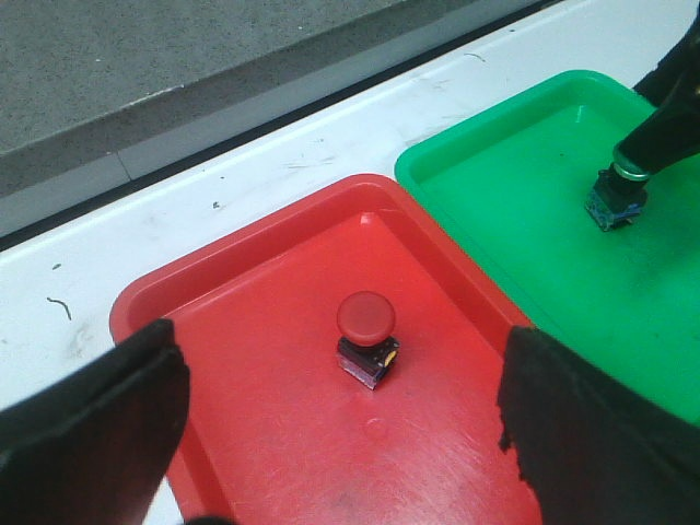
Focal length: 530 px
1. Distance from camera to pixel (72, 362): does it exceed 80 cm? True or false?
false
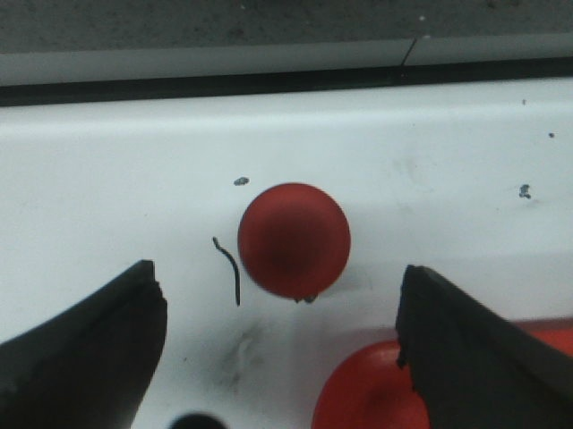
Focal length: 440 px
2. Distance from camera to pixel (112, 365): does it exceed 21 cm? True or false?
false
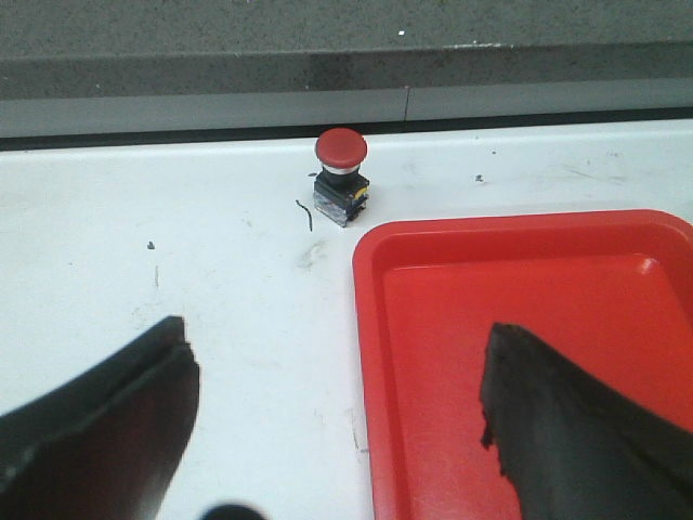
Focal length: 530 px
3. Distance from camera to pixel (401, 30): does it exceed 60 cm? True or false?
false
